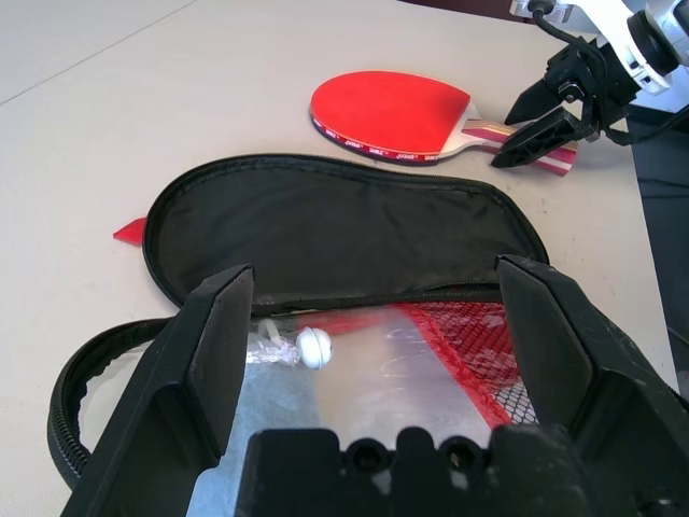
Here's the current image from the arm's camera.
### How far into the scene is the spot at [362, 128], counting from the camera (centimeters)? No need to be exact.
40 cm.

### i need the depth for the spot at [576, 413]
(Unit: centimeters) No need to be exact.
8 cm.

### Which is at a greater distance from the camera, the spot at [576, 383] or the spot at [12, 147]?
The spot at [12, 147].

